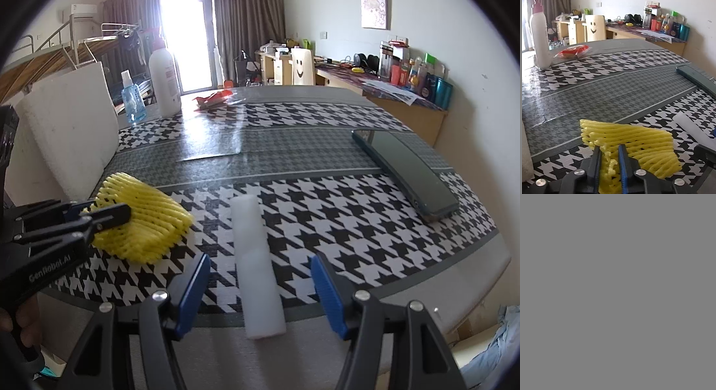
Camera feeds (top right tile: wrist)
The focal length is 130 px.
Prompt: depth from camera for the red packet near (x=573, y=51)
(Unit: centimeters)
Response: 31.3cm.

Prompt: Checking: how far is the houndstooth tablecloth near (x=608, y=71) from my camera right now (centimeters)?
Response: 27.3cm.

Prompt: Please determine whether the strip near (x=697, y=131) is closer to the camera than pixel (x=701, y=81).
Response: Yep.

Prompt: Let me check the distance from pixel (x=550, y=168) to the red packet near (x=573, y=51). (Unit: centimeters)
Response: 29.3cm.

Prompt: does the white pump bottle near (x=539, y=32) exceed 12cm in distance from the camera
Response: Yep.

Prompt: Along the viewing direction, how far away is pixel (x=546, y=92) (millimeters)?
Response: 200mm.

